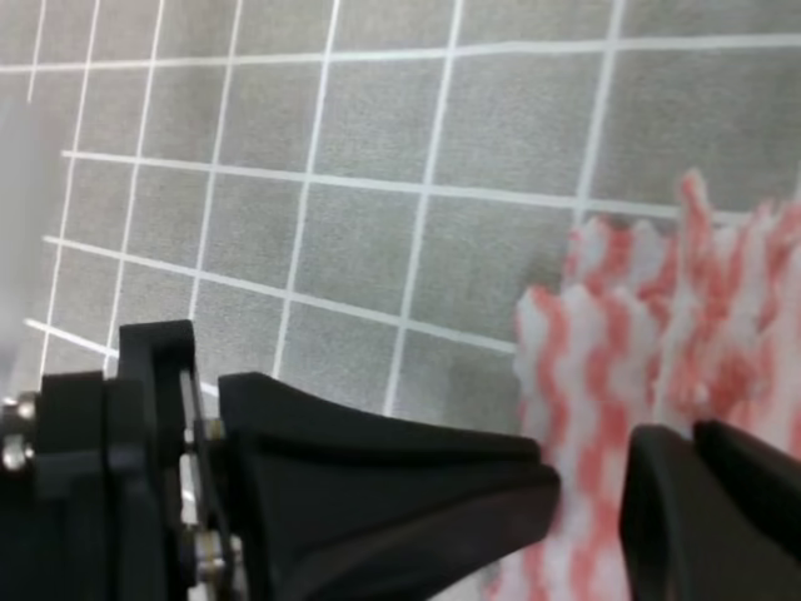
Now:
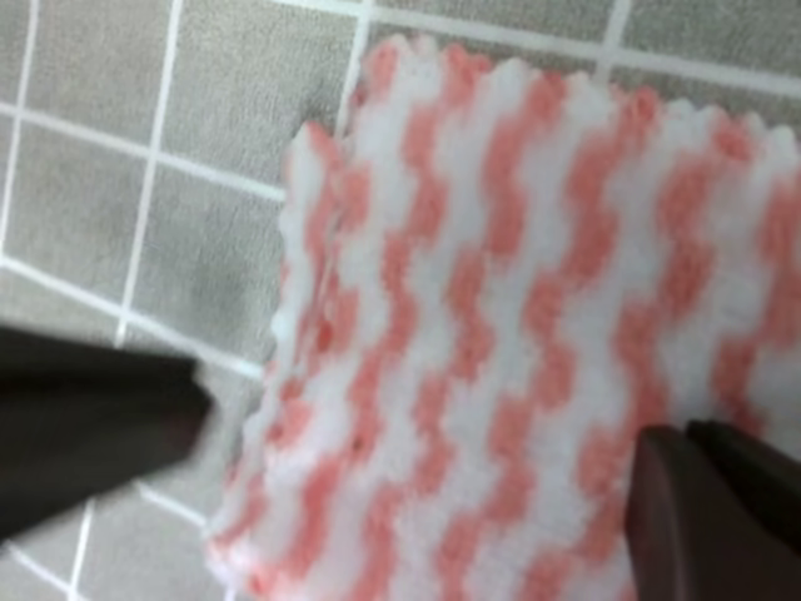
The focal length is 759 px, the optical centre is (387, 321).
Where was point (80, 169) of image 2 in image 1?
[341, 337]
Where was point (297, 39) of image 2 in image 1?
[523, 228]
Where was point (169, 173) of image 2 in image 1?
[417, 336]
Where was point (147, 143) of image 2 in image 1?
[397, 313]
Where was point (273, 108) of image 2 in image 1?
[504, 280]
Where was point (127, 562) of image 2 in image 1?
out of view
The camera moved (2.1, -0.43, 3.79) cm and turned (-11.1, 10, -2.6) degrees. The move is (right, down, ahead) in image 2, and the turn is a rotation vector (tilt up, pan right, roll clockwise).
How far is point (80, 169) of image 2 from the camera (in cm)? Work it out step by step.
In image 1: (341, 337)
Lens distortion: small
With the camera's turn undone = (341, 337) rotated by (11.1, -10, 2.6) degrees = (206, 181)
Shift in x = 206 − 80 = 126 px
Pixels from centre = 206 − 387 = -181 px
Depth = (focal length × move right − pixels from centre × move ahead) / shift = (759 × 2.1 − (-181) × 3.79) / 126 = (1593.9 − (-685.99)) / 126 = 2279.89 / 126 = 18.1 cm
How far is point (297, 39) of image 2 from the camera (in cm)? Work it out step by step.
In image 1: (523, 228)
Lens distortion: small
With the camera's turn undone = (523, 228) rotated by (11.1, -10, 2.6) degrees = (399, 79)
Shift in x = 399 − 297 = 102 px
Pixels from centre = 399 − 387 = 12 px
Depth = (focal length × move right − pixels from centre × move ahead) / shift = (759 × 2.1 − 12 × 3.79) / 102 = (1593.9 − 45.48) / 102 = 1548.42 / 102 = 15.2 cm
